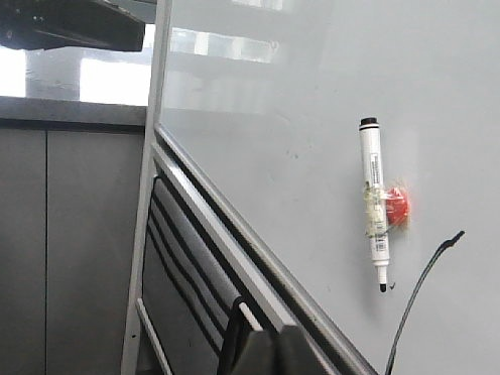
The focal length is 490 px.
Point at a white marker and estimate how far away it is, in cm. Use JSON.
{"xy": [369, 128], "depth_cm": 38.7}
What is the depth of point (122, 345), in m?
1.281
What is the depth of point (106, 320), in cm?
122.0
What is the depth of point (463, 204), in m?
0.344
